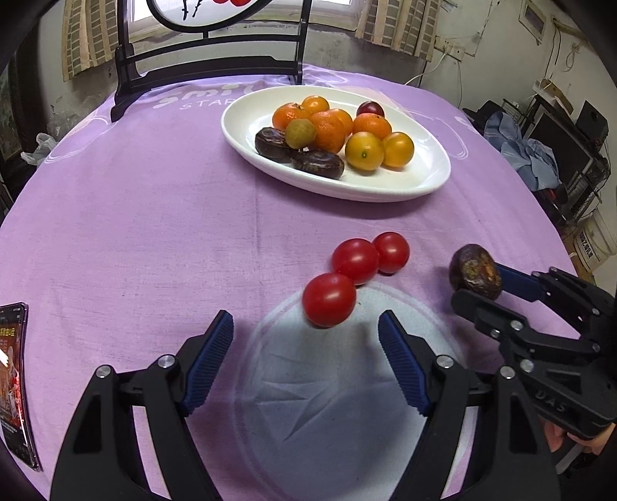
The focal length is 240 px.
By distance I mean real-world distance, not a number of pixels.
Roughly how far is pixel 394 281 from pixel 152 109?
1.379 feet

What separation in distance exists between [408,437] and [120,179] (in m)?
0.32

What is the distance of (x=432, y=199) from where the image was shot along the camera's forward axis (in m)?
0.22

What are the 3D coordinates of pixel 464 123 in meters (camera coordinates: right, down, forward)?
(0.358, -0.293, 0.383)

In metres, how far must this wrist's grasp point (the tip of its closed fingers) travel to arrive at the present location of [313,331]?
0.01

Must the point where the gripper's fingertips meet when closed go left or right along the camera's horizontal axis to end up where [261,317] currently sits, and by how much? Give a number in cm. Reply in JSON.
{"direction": "left", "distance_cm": 2.5}

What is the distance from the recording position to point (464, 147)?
31.0 cm

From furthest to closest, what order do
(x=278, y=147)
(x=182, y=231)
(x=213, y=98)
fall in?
1. (x=213, y=98)
2. (x=278, y=147)
3. (x=182, y=231)

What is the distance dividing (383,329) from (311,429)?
67 mm

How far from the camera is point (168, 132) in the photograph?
0.23m

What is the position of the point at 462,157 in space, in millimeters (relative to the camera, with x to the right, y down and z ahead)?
(244, -149, 286)

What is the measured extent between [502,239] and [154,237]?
344 millimetres

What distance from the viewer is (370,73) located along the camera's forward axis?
827 millimetres

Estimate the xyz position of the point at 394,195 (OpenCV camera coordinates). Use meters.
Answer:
(0.064, -0.042, 0.158)

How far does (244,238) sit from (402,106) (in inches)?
15.81

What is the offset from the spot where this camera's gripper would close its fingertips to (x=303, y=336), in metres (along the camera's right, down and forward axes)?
(-0.001, 0.013, 0.001)

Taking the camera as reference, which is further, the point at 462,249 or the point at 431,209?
the point at 431,209

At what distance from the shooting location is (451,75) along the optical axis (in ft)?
2.52

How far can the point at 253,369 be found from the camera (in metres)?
0.12

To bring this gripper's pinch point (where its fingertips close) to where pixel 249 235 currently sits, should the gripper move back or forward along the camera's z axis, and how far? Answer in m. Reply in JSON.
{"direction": "forward", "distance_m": 0.034}

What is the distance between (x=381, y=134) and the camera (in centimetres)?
22.2

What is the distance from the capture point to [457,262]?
127 millimetres

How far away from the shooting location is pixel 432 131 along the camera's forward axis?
0.32 metres

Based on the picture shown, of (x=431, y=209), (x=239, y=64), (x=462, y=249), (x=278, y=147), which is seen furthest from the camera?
(x=239, y=64)

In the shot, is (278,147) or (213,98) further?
(213,98)

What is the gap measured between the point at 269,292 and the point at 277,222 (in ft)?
0.18

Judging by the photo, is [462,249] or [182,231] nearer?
[462,249]
